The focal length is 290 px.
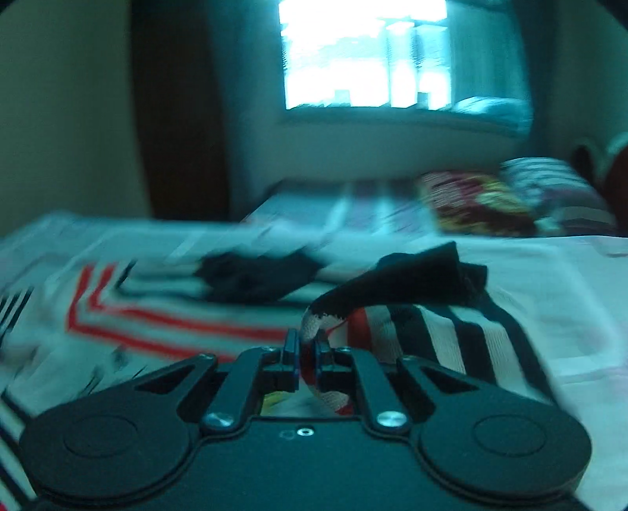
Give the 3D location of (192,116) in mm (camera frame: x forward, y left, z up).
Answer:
(1694, 801, 1041)

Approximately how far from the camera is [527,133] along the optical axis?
1.290 metres

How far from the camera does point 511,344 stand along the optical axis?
0.205 m

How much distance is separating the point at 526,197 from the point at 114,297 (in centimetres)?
155.9

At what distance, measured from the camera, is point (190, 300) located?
0.307 metres

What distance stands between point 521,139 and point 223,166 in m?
1.984

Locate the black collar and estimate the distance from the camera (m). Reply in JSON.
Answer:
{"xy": [255, 275], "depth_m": 0.336}

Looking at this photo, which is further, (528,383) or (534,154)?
(534,154)

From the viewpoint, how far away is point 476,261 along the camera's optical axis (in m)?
0.336

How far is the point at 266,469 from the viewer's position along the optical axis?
0.046 meters

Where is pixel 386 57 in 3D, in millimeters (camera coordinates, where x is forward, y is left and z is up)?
(1457, -491, 1340)

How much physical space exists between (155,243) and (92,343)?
9.37 inches

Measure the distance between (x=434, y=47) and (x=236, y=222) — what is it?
7.959 feet

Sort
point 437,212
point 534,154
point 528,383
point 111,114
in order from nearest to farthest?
1. point 528,383
2. point 437,212
3. point 534,154
4. point 111,114

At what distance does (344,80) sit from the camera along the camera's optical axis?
1591 mm

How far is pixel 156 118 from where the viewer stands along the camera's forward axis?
1722 millimetres

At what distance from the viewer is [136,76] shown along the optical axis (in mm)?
1548

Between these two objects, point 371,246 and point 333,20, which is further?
point 333,20
